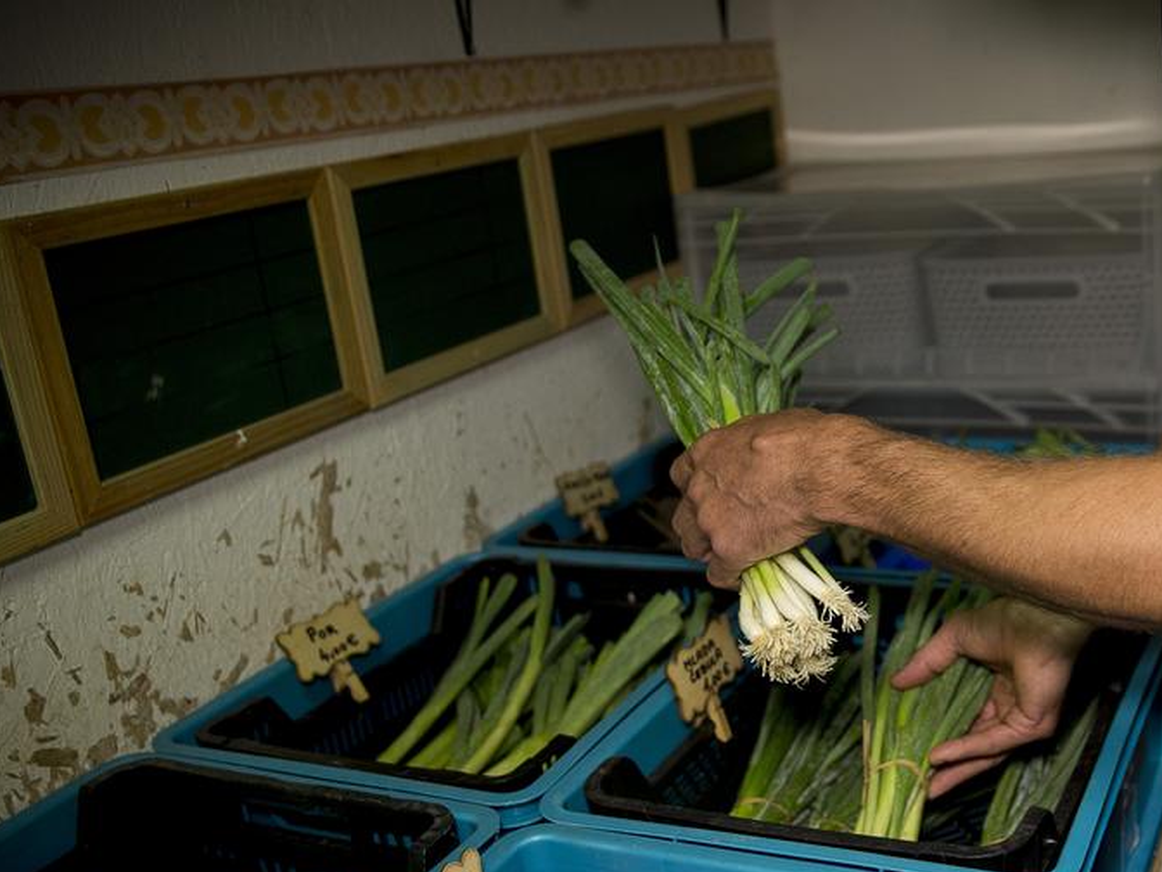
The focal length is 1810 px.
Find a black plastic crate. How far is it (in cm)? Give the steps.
Position in the image: (946, 819)
Edges: (585, 798), (1095, 765)
Apparent size = √((1095 - 585)² + (798 - 765)²) = 511 px
True size ≈ 38.2 cm
Depth = focal length · true size / apparent size = 1810 · 38.2 / 511 = 135.3 cm
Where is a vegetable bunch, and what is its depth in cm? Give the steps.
Position in the image: (721, 395)
Edges: (657, 256), (817, 675)
Apparent size = √((817 - 657)² + (675 - 256)²) = 449 px
True size ≈ 31.6 cm
Depth = focal length · true size / apparent size = 1810 · 31.6 / 449 = 127.4 cm
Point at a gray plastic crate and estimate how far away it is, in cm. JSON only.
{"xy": [981, 288], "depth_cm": 184.4}
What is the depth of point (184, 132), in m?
1.341
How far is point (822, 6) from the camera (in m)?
2.129
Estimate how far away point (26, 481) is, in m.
1.247
